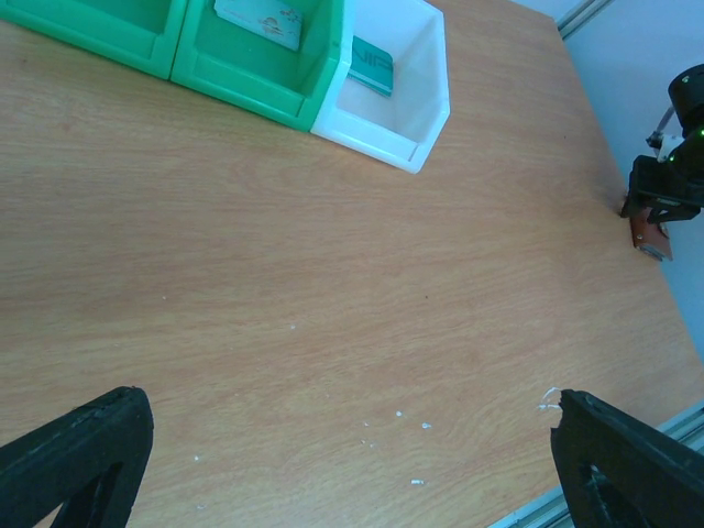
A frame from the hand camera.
What depth does the camera see the point at (145,58) at, in cm? Number only.
33.9
Along the viewing direction, how far away is the card at (259,20), in cm? Number only.
43.7
Tell me how far into the scene the point at (213,151) sits, measured from the camera. (Unit: cm) Number only.
36.3
I'd like the distance from the camera to the point at (113,101). (Unit: cm) Number only.
33.5
In three-dimensional space, how far apart are the point at (371,399) and the card at (259,20), in cm? Number only.
38.6
Camera-to-point at (371,399) range, in cm? Number only.
35.7
What is the distance between the camera and the point at (169,252), in cm? Number only.
31.7
